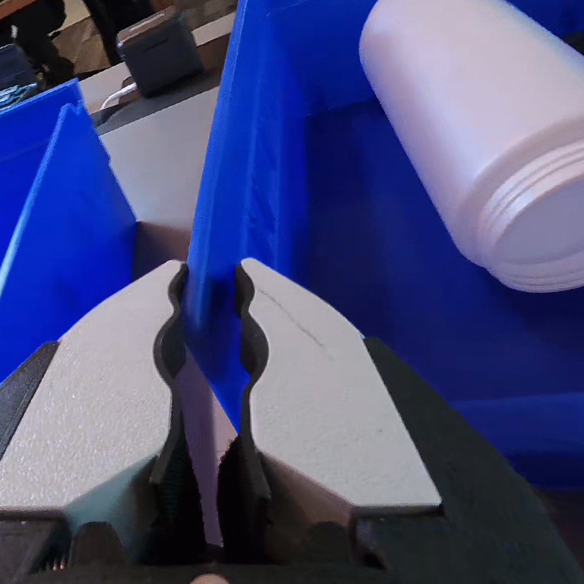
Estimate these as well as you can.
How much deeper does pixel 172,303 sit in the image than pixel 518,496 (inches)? 1.2 inches
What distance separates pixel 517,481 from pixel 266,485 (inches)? 1.5 inches
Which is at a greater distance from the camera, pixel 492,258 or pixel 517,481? pixel 492,258
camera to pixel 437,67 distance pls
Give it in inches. 8.4 inches
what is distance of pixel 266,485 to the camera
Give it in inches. 2.7 inches
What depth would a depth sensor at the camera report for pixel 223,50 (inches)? 19.3 inches
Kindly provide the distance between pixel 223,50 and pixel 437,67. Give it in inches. 13.9 inches
